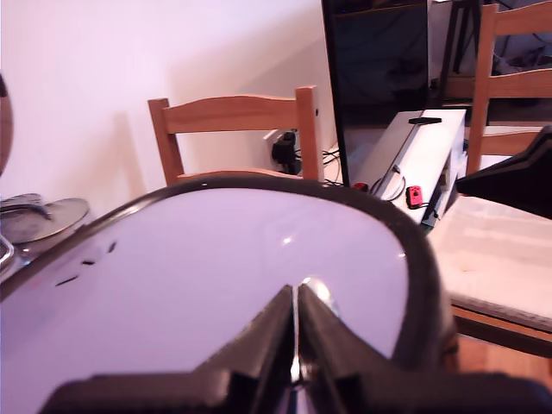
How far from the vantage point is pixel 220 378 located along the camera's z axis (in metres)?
0.058

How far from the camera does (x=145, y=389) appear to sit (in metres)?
0.056

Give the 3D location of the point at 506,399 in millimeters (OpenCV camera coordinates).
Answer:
(30, 26, 52)

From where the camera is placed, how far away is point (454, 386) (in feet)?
0.178

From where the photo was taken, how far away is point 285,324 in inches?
4.06

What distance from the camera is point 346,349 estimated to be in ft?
0.287

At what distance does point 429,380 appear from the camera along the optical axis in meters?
0.056

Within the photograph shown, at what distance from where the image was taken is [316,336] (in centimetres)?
9.4

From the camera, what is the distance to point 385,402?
5.2 centimetres
